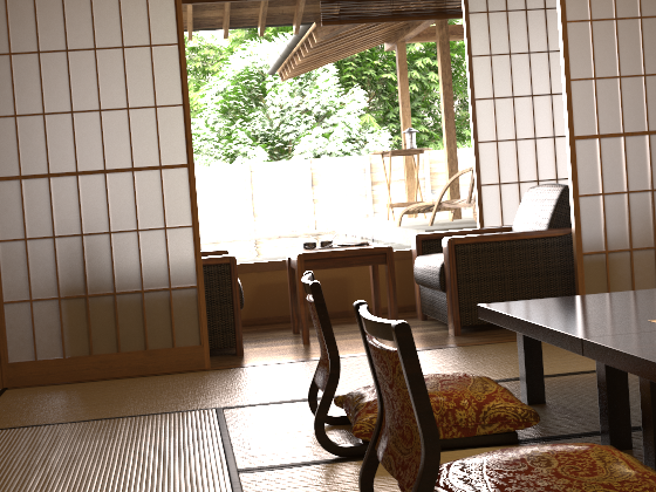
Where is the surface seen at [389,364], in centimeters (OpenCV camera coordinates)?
(13, 25, 219)

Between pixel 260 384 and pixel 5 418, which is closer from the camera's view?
pixel 5 418

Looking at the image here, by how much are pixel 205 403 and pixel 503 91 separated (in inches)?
334

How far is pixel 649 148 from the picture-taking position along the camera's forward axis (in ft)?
17.6

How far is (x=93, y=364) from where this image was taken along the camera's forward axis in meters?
4.99

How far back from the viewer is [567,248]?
567 cm

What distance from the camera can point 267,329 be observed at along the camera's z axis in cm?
644

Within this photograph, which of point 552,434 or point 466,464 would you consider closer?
point 466,464

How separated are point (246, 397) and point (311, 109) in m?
14.7

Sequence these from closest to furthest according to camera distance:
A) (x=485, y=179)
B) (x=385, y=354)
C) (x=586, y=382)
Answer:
(x=385, y=354) → (x=586, y=382) → (x=485, y=179)

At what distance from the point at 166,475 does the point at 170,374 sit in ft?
6.19

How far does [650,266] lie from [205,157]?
1033cm

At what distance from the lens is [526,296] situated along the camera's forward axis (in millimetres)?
5643

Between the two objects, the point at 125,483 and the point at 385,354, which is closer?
the point at 385,354

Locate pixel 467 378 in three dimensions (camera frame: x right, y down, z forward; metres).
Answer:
(0.47, 0.44, 3.49)

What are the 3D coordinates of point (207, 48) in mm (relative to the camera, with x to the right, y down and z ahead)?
(-2775, -4558, 23848)

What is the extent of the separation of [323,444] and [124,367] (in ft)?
6.77

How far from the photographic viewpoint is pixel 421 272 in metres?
6.08

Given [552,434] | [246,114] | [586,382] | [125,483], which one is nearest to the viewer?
[125,483]

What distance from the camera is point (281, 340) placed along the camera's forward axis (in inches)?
233

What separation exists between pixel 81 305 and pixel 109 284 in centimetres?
27

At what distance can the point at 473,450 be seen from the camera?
3.18 meters

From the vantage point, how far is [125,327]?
25.6ft
